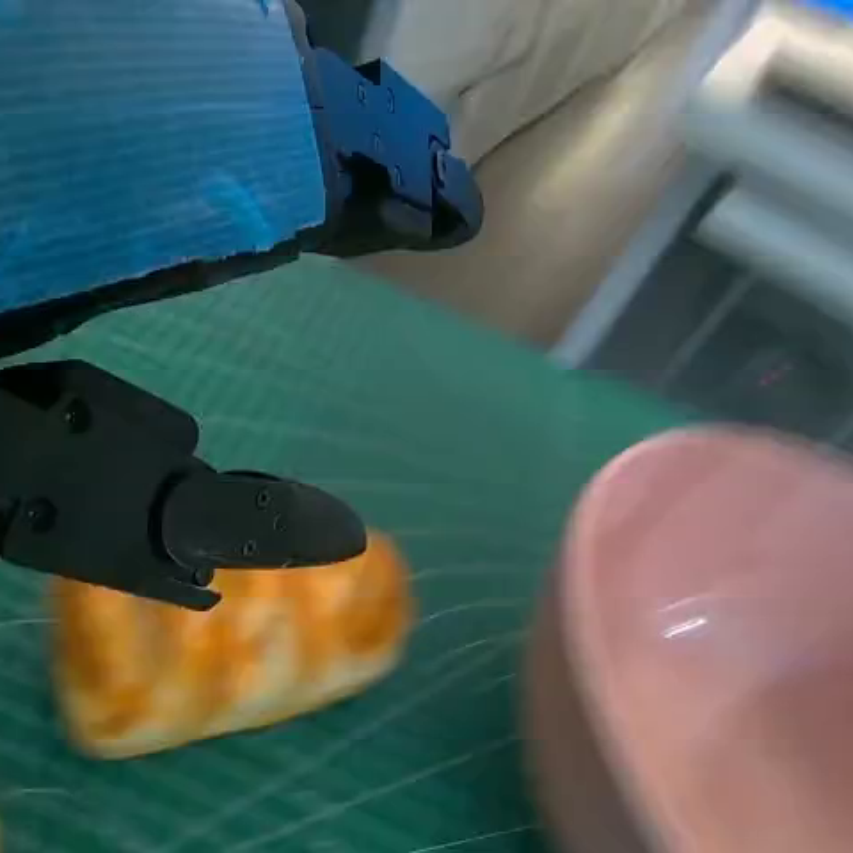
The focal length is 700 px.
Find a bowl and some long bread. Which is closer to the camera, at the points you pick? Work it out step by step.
Bowl: pixel (736, 660), depth: about 28.2 cm
Long bread: pixel (223, 649), depth: about 19.9 cm
Depths: 19.9 < 28.2
Answer: long bread
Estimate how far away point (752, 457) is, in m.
0.253
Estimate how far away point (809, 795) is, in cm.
25.6
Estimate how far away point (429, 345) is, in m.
0.396
